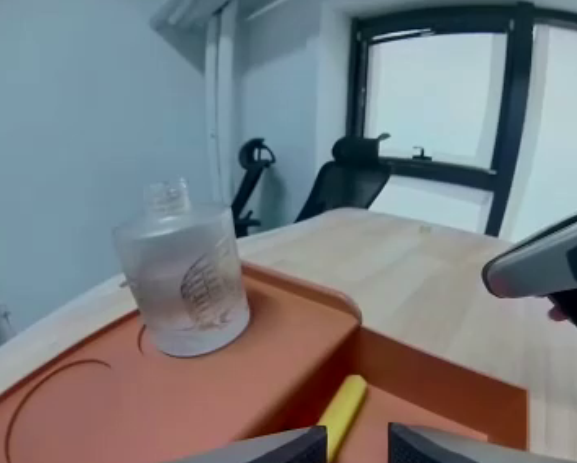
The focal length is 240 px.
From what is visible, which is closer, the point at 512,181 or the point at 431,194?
the point at 512,181

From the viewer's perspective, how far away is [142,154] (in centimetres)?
173.8

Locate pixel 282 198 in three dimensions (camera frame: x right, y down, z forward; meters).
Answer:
(-0.038, -0.213, 1.641)

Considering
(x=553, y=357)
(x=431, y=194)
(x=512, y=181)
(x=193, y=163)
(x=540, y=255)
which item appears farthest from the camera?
(x=193, y=163)

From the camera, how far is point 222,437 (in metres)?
0.077

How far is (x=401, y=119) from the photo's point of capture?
1294 mm

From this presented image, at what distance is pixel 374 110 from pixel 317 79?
38.1 centimetres

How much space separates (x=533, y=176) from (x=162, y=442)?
1416 millimetres

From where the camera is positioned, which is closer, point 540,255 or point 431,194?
point 540,255

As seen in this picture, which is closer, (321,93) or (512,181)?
(512,181)

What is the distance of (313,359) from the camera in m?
0.116

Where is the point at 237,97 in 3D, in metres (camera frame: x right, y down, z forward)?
(-0.382, -0.954, 1.789)

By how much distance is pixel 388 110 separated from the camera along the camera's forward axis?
4.408 feet

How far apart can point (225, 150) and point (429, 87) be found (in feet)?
4.047

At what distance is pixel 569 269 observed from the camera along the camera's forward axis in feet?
0.241

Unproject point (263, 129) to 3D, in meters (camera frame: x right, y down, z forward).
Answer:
(-0.175, -0.659, 1.663)

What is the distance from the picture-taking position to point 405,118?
1.280 m

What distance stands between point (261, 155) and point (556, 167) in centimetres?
155.7

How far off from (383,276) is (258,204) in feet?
5.125

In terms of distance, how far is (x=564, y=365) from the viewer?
0.127m

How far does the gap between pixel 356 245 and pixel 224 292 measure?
1.319 feet

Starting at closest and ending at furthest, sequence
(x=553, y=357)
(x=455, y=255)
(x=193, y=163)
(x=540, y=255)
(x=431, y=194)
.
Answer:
(x=540, y=255)
(x=553, y=357)
(x=455, y=255)
(x=431, y=194)
(x=193, y=163)

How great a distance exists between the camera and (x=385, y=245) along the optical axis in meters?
0.494
